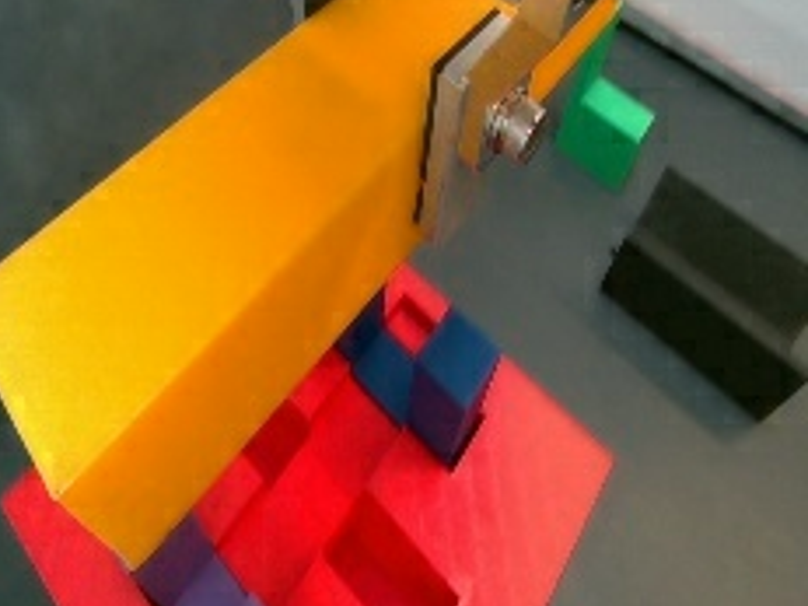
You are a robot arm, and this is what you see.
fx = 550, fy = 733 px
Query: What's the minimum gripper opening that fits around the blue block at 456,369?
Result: 3.2 cm.
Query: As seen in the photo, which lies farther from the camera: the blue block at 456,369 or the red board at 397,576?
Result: The red board.
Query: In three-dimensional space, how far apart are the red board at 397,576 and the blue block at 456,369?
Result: 11.3 cm.
